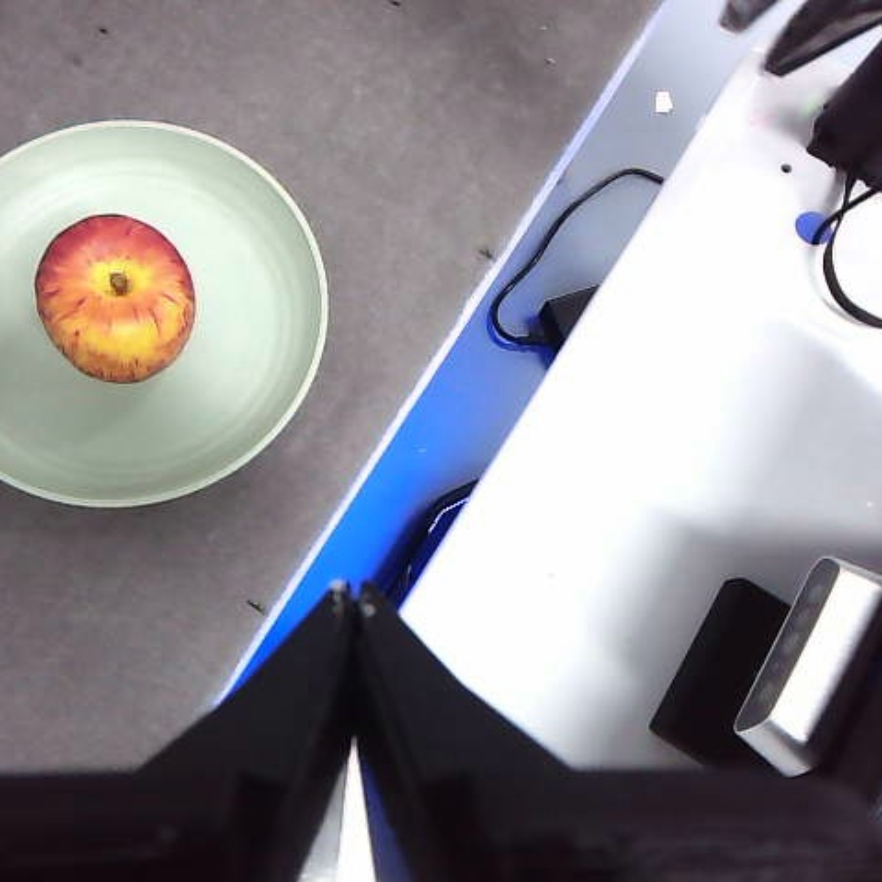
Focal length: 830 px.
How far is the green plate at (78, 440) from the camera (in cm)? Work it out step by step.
Actual span ≈ 19.8 cm
Edge pixels: (116, 122), (116, 506)
Span in the image = 506 - 122 = 384 px
Distance = focal length * actual span / span in the image = 830 * 19.8 / 384 = 42.8 cm
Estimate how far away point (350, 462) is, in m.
0.416
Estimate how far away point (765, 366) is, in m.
0.437
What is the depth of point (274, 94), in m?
0.466
